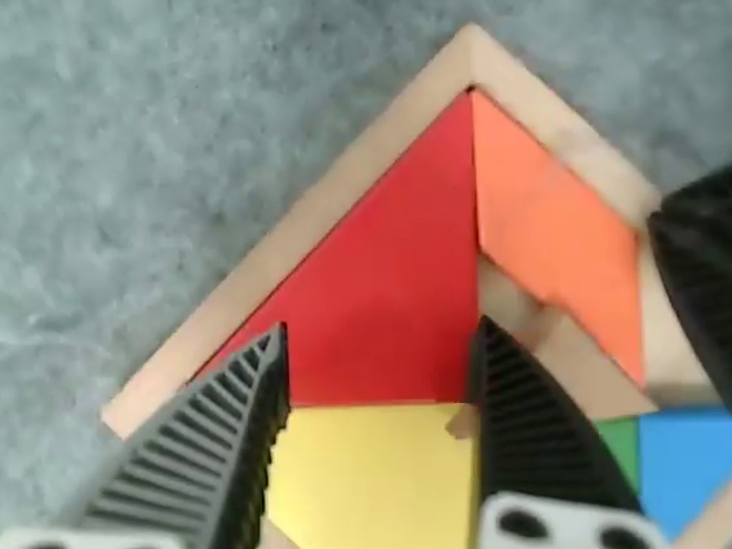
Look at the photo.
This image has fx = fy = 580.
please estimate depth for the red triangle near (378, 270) ~130 mm.
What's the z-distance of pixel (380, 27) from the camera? ~139 mm.
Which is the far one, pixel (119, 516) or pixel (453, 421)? Pixel (453, 421).
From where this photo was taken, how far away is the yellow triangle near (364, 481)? ~133 mm.
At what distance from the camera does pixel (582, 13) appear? ~138 mm.
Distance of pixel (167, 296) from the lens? ~140 mm.
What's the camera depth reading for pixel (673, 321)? ~138 mm.
